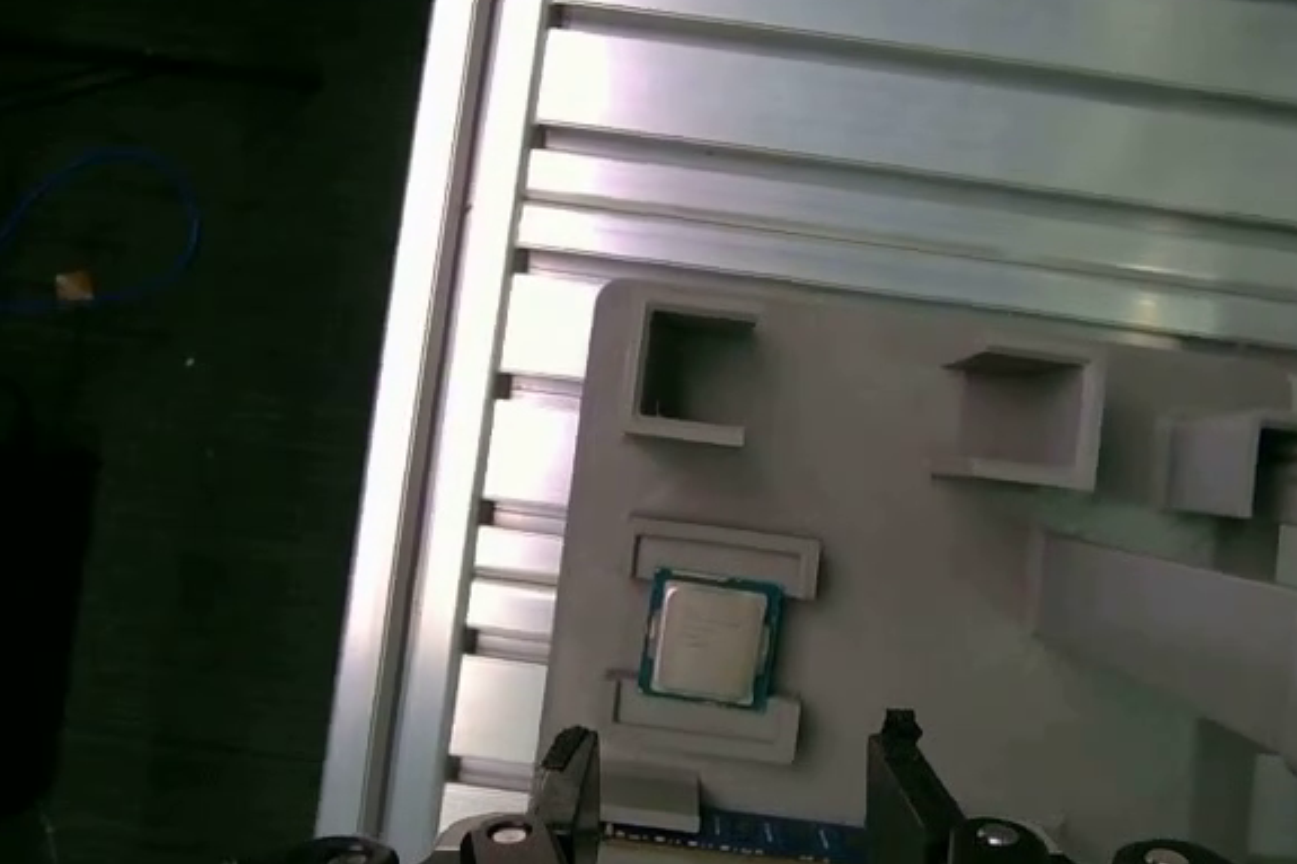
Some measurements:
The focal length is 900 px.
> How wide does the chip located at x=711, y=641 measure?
0.037m
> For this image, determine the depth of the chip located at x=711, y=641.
0.258m
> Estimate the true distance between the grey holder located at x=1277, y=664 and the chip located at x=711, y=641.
0.141m
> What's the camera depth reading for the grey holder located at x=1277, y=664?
0.162m
